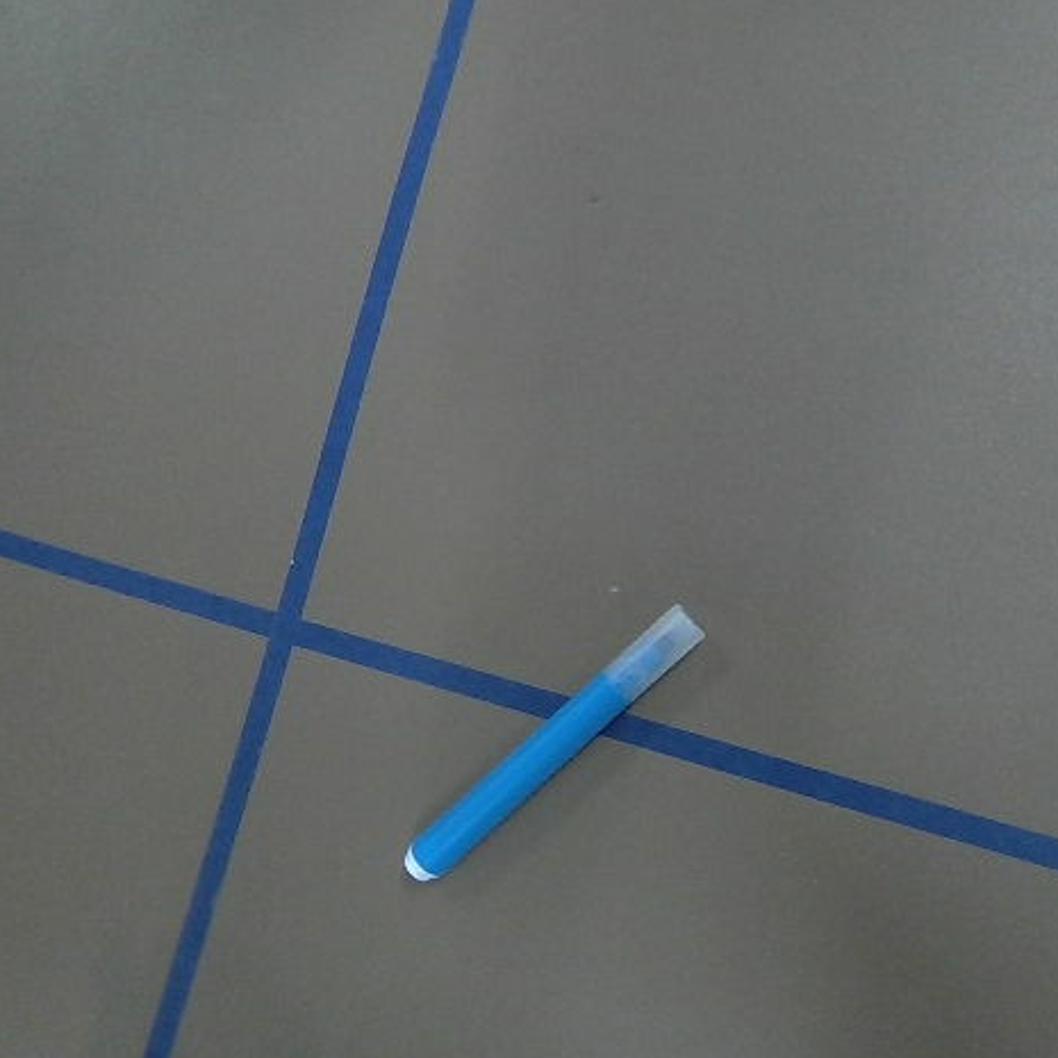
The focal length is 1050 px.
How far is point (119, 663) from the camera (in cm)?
40.5
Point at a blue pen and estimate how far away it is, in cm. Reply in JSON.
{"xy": [663, 645], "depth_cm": 36.5}
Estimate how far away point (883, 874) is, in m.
0.355
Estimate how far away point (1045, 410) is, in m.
0.364
